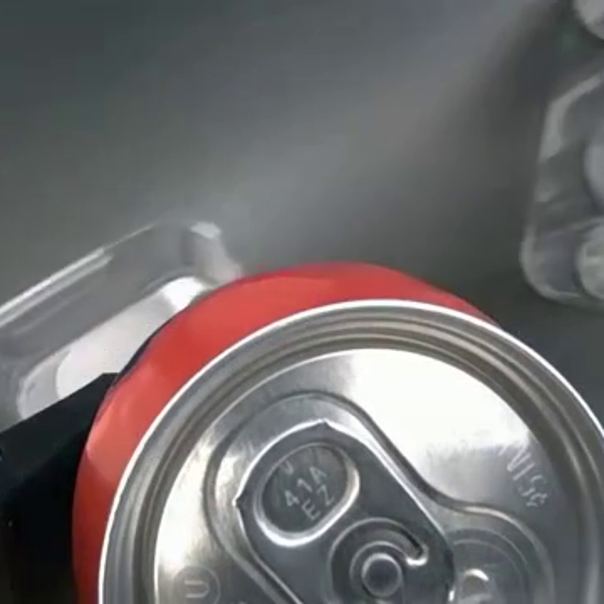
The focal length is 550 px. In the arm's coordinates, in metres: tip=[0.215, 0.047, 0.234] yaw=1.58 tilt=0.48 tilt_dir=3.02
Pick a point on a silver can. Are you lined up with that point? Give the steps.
Silver can: at (374, 463)
Where the gripper would land: (294, 402)
Offset right in the image ≈ 0.003 m
Offset up in the image ≈ -0.006 m
Image right, in the arm's axes = (cos(yaw), sin(yaw)) = (cos(1.58), sin(1.58)) = (-0.009, 1.000)
Image up, in the arm's axes = (-sin(yaw), cos(yaw)) = (-1.000, -0.009)
Move = offset right × image right + offset up × image up = 0.003 × (-0.009, 1.000) + (-0.006) × (-1.000, -0.009) = (0.006, 0.003) m
New position = tip + move = (0.215, 0.047) + (0.006, 0.003) = (0.221, 0.050) m
Distance to move = √(0.006² + 0.003²) = 0.007 m
Lined up (within 0.02 m)? 0.007 < 0.02, so yes
